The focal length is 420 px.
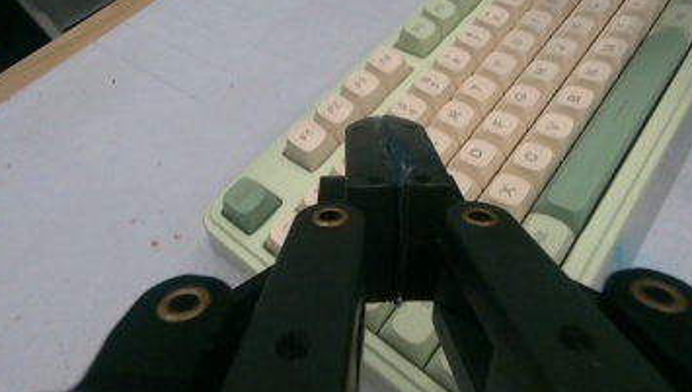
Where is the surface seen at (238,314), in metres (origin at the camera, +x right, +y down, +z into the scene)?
(-0.016, 0.018, 0.065)

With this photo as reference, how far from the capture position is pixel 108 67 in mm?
333

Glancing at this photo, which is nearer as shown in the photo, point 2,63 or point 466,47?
point 466,47

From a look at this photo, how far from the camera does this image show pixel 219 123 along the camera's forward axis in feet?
0.867

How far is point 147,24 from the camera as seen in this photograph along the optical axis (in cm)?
36.0

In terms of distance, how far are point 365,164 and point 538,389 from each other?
55mm

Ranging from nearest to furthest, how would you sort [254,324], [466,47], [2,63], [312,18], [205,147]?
[254,324], [466,47], [205,147], [312,18], [2,63]

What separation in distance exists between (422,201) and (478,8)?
0.184 meters

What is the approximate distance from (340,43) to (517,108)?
5.81 inches

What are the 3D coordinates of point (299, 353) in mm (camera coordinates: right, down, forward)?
(-6, 19, 52)

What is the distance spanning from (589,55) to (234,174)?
188 millimetres

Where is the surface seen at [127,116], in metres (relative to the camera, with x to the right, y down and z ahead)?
(-0.148, -0.055, 0.289)

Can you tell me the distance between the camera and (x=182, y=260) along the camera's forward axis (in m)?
0.210

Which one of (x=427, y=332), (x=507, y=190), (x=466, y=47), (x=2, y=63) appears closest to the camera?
(x=427, y=332)

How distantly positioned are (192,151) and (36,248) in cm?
9.7

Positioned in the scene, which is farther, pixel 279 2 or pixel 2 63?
pixel 2 63

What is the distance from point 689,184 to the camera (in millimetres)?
173

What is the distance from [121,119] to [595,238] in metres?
0.287

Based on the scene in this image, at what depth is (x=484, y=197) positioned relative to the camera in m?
0.161

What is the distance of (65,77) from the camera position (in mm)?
338

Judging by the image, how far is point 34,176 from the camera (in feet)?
0.895

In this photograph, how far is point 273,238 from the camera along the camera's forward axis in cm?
16.1

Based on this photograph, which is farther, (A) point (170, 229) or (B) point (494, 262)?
(A) point (170, 229)
